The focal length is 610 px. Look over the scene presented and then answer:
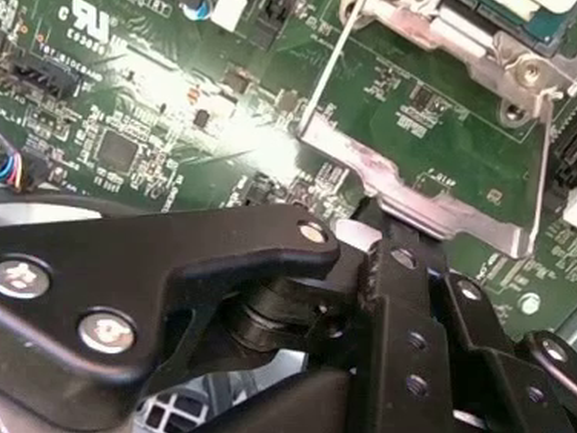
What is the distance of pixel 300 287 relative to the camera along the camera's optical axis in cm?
11.2

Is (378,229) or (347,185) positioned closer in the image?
(378,229)

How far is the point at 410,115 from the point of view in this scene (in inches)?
7.26

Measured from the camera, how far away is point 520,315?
0.209m

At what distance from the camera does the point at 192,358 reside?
0.333 feet

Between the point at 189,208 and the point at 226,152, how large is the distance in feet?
0.078

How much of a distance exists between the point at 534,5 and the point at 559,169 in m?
0.047

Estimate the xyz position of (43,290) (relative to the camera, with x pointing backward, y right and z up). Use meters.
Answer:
(-0.072, -0.028, -0.009)

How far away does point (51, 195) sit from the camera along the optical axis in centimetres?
19.9

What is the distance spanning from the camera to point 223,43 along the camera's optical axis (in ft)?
0.599

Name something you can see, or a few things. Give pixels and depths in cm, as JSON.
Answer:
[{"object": "silvery cpu cover", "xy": [458, 34], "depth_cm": 16.8}]

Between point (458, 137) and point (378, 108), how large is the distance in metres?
0.026

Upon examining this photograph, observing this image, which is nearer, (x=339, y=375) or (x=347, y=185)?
(x=339, y=375)

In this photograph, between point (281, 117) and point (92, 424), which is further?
point (281, 117)

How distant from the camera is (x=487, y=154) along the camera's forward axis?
7.34 inches

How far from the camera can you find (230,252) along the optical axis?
3.83 inches

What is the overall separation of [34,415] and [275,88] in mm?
134

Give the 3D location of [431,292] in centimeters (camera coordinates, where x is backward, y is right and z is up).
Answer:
(-12.9, 3.1, -1.6)
